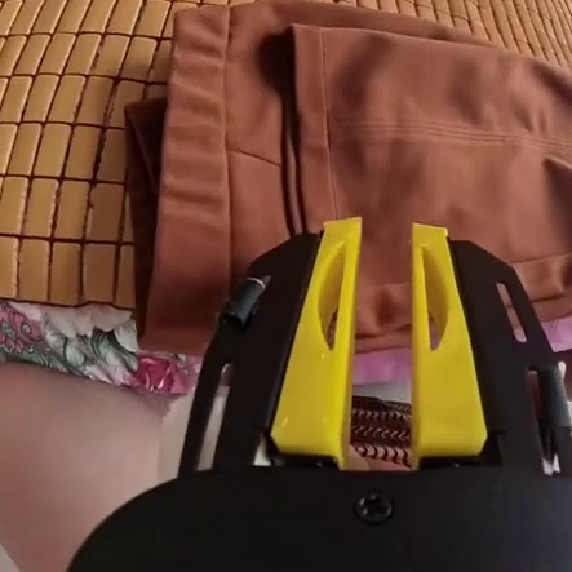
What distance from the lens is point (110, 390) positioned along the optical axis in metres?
0.237

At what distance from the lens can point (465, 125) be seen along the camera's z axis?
202 mm

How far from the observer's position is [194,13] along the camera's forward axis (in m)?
0.170

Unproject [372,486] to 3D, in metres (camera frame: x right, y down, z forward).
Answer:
(0.012, 0.033, 0.054)

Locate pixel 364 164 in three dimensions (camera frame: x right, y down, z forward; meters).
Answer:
(0.045, -0.071, 0.201)

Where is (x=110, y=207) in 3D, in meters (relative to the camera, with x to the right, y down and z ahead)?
(-0.110, -0.043, 0.212)

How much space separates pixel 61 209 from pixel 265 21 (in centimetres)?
16.8

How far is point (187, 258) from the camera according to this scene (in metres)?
0.165

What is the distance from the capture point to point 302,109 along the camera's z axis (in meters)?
0.193

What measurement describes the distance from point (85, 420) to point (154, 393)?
0.052 metres

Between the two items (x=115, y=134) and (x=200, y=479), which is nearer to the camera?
(x=200, y=479)

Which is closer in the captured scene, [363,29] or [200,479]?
[200,479]

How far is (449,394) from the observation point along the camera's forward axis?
0.221 feet

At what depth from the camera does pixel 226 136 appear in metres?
0.183

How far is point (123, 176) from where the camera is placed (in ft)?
0.704

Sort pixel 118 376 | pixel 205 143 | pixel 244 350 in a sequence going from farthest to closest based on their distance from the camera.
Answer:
pixel 118 376
pixel 205 143
pixel 244 350

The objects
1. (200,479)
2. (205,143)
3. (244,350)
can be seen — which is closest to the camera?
(200,479)

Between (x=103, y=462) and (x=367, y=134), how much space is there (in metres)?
0.272

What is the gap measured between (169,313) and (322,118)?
134 millimetres

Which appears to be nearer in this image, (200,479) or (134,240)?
(200,479)

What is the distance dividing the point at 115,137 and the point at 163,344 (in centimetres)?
13.4

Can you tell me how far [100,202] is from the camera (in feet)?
0.693

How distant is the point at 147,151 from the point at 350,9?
159 millimetres
